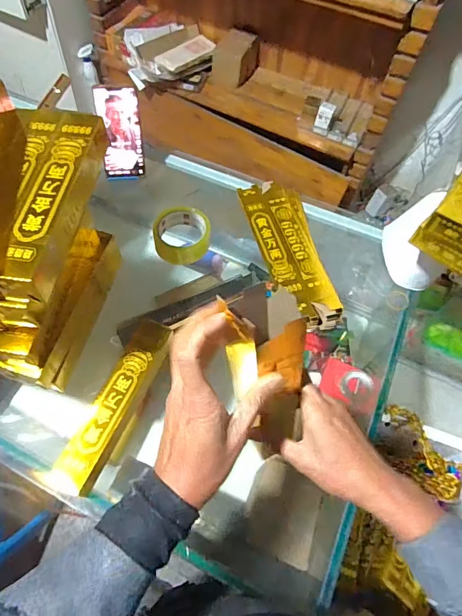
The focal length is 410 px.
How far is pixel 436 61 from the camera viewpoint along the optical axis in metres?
1.391

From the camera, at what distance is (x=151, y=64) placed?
59.24 inches

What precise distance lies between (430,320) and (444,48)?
1014mm

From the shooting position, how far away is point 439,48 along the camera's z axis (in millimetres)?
1359

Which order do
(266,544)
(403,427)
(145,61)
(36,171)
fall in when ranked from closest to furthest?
(36,171) < (266,544) < (403,427) < (145,61)

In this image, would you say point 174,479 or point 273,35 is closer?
point 174,479

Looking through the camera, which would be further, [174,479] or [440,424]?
[440,424]

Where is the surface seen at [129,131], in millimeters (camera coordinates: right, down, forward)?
(-179, -308, 698)

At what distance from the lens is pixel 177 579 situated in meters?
0.476

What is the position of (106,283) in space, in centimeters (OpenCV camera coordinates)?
(-19.4, -3.8, 62.3)

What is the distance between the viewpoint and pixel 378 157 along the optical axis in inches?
67.24

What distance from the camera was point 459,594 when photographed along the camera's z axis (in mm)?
337

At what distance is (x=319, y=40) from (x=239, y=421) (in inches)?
68.93

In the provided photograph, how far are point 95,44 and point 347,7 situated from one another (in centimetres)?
104.9

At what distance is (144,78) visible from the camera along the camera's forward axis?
1.519m

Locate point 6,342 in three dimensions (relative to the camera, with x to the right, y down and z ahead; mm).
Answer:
(-261, 40, 458)

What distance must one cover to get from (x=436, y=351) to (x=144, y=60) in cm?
145.8

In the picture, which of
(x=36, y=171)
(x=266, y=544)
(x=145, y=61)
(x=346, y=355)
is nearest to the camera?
(x=36, y=171)

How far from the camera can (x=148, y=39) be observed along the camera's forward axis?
1543mm

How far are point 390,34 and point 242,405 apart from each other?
4.029ft

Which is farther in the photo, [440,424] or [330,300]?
[440,424]

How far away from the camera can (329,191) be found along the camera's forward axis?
5.004 ft

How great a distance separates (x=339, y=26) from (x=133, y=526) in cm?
183.1
